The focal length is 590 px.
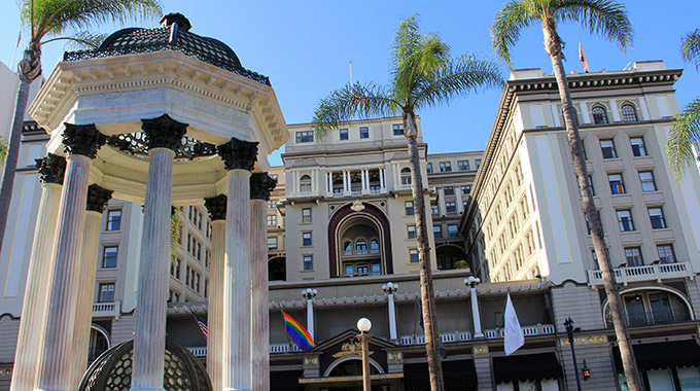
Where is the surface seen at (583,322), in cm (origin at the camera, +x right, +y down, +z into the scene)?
(1922, 1048, 4900)

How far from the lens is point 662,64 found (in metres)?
58.7

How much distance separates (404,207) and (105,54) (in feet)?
196

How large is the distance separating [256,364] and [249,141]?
753 cm

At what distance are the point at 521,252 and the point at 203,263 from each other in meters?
36.6

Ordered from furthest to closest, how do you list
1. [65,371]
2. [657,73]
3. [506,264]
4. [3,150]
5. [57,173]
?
[506,264] → [657,73] → [3,150] → [57,173] → [65,371]

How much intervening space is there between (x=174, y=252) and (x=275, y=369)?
19.6 metres

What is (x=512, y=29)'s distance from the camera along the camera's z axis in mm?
28094

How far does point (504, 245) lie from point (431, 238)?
33.4 ft

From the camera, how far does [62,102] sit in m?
20.0

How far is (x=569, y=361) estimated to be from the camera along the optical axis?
47.8 m

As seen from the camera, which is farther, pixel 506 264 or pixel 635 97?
pixel 506 264

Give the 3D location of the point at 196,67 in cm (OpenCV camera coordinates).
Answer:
(-497, -414, 1920)

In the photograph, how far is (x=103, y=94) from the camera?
1939cm

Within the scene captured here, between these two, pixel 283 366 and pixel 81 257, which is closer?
pixel 81 257

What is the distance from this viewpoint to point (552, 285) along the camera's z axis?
5059cm

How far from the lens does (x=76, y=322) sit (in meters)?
19.3

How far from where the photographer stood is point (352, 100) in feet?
95.7

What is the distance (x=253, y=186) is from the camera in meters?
22.4

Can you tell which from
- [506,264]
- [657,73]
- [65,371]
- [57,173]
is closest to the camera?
[65,371]

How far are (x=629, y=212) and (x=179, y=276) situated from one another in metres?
44.2

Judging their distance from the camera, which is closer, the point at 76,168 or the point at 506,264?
the point at 76,168

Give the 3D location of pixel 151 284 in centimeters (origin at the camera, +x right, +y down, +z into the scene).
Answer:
(-553, 249, 1659)
